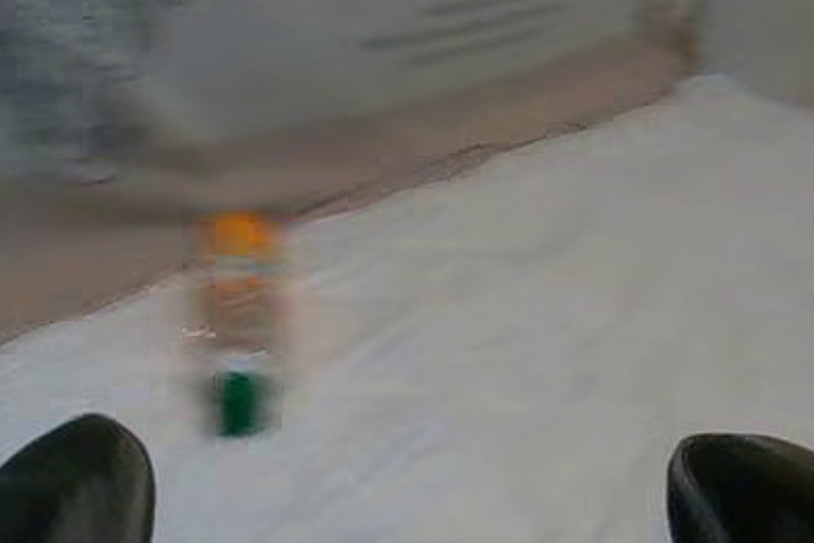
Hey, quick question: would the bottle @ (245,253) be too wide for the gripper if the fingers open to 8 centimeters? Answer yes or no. No
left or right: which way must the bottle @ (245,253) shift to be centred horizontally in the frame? Right
